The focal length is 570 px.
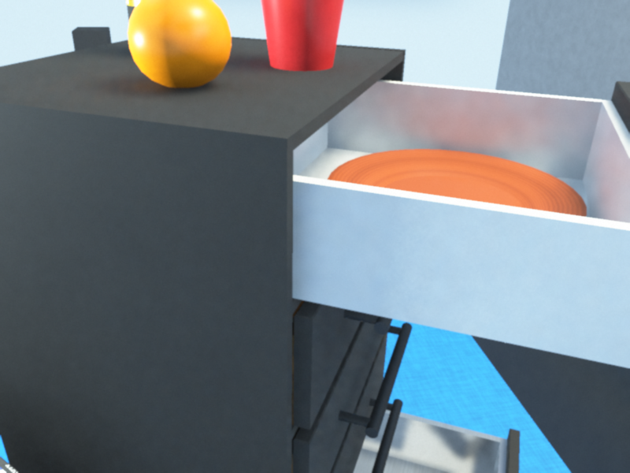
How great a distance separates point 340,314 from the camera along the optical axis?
41.4cm

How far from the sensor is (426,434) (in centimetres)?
71.6

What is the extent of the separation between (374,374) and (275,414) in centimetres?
28.3

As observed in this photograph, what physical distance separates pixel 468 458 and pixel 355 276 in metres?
0.495

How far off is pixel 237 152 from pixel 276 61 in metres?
0.179

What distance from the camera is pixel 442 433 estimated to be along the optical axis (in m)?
0.706

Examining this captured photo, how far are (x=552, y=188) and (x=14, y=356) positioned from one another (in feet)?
1.471

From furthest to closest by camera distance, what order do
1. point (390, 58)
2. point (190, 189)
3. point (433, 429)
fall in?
point (433, 429)
point (390, 58)
point (190, 189)

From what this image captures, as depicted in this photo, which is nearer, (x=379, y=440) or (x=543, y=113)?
(x=543, y=113)

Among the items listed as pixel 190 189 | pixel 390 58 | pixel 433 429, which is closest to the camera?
pixel 190 189

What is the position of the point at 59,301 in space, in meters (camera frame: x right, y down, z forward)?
(-0.176, 0.045, 0.391)

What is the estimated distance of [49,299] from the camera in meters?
0.393

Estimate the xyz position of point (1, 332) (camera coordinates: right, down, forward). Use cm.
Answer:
(-23.5, 7.2, 42.7)

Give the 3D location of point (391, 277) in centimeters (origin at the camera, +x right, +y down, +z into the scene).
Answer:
(4.2, 2.2, 31.4)

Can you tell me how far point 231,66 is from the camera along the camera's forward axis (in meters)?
0.453

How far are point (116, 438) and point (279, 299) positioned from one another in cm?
20.9

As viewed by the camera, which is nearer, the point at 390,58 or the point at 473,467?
the point at 390,58

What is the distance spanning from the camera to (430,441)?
2.359 feet

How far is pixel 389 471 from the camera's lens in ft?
2.398

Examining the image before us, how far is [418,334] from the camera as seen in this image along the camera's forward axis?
1012 mm

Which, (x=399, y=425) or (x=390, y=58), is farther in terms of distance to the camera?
(x=399, y=425)

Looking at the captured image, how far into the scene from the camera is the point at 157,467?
1.427 feet

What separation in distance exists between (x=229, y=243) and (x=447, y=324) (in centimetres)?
13.0
